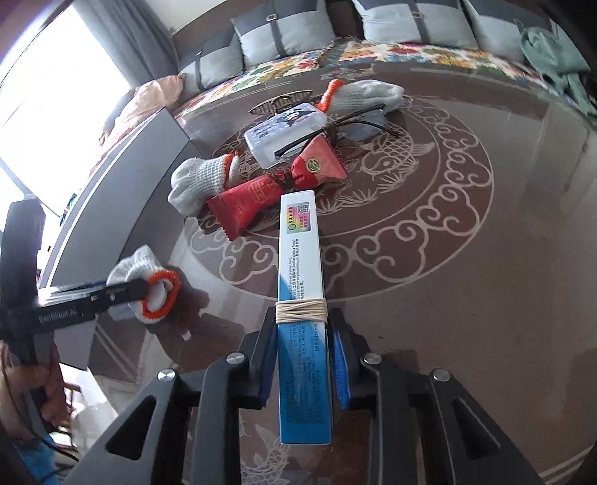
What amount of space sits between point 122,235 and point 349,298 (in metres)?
0.363

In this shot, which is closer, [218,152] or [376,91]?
[376,91]

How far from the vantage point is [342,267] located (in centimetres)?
15.8

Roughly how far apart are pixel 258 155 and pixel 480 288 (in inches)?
9.19

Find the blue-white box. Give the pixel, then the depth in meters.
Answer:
(302, 294), 0.114 meters

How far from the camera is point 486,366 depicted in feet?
0.306

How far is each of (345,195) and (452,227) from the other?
0.092 metres

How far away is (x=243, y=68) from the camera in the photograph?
38.90 inches

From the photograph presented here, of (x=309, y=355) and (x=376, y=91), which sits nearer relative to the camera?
(x=309, y=355)

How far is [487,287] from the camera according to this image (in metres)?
0.115

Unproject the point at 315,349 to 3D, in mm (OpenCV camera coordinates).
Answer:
(6, 43, 99)

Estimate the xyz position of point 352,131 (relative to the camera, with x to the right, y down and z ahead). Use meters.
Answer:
(0.057, -0.142, 0.231)

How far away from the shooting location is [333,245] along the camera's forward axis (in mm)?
169

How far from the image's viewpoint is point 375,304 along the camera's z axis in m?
0.139

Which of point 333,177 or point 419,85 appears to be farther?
point 419,85

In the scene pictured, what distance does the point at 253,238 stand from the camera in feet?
0.653

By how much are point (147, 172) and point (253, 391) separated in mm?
421

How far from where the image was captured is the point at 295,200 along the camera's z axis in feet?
0.478
